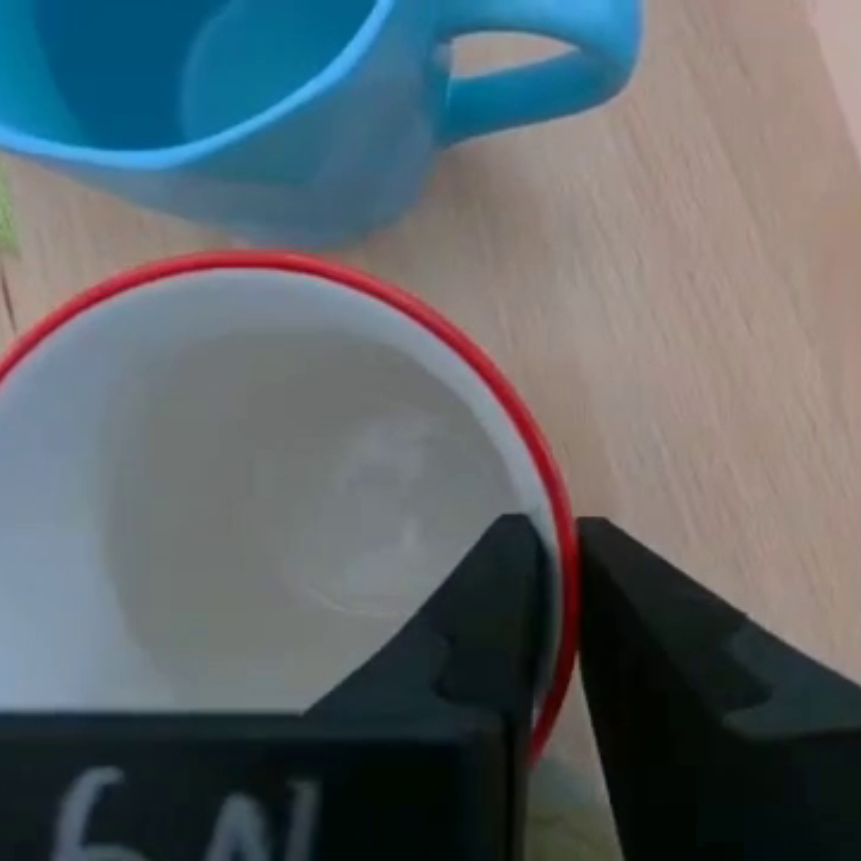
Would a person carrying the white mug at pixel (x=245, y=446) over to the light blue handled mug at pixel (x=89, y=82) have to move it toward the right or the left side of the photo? left
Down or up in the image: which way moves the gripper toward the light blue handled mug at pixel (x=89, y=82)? up
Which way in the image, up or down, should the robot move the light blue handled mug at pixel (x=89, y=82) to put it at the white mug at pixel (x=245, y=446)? down
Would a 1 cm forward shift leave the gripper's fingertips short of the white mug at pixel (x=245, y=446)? Yes.
